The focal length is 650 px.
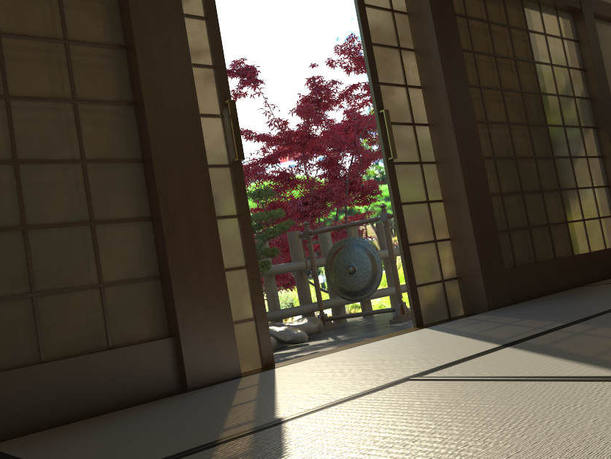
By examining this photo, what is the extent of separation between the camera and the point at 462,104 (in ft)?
13.5

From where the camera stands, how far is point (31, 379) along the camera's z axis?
2.32m

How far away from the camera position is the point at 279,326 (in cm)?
517

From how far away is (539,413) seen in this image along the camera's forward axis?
4.25 feet

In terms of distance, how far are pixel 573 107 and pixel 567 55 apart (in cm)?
45

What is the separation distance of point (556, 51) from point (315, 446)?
472 cm

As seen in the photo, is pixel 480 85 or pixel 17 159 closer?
pixel 17 159

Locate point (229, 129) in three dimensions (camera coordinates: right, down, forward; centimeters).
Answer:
(-37, -49, 321)

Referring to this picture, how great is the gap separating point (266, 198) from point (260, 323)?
7.93 feet

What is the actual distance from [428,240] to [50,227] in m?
2.29

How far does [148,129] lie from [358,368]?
4.26ft

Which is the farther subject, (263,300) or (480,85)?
(480,85)

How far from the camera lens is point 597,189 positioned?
522cm

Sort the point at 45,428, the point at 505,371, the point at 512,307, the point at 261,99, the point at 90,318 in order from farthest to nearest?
the point at 261,99, the point at 512,307, the point at 90,318, the point at 45,428, the point at 505,371

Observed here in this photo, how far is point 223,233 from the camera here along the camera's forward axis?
3.10m

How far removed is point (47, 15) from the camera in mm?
2639

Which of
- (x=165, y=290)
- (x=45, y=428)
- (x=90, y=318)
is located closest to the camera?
(x=45, y=428)

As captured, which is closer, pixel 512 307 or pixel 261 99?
pixel 512 307

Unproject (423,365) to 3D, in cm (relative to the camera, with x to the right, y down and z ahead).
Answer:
(40, 46, 219)

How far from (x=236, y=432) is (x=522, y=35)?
4.23 m

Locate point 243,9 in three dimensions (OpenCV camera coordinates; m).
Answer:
(-1.02, -3.63, 10.81)

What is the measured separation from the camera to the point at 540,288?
14.4ft

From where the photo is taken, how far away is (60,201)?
100 inches
